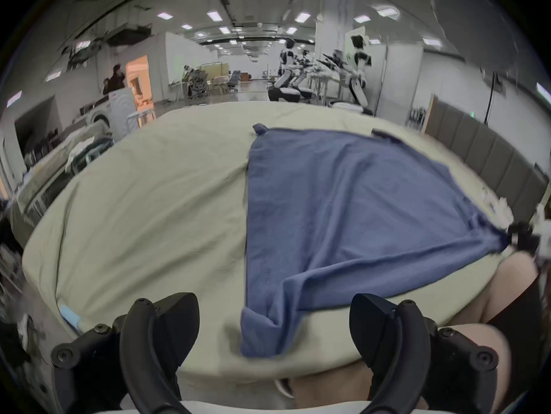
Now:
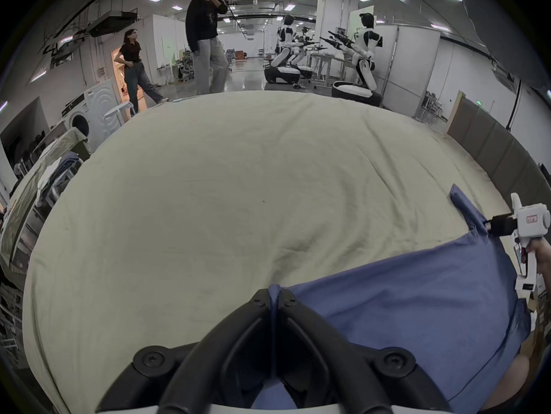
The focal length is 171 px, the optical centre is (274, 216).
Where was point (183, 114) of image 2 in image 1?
[214, 110]
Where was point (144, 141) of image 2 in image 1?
[189, 120]
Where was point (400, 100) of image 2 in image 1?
[391, 114]
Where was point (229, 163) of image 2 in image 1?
[253, 124]
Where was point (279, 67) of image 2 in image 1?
[281, 88]
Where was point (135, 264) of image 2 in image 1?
[203, 147]
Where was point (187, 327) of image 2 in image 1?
[235, 156]
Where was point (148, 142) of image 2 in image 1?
[193, 120]
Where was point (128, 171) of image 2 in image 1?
[185, 129]
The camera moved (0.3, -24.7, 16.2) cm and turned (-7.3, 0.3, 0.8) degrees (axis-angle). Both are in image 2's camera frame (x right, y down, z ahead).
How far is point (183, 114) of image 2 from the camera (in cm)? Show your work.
Match in image 1: (214, 110)
Lens distortion: too large to triangulate
Estimated depth ≈ 45.4 cm
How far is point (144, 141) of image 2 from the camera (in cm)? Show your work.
Match in image 1: (189, 120)
Lens distortion: too large to triangulate
Estimated depth ≈ 34.6 cm
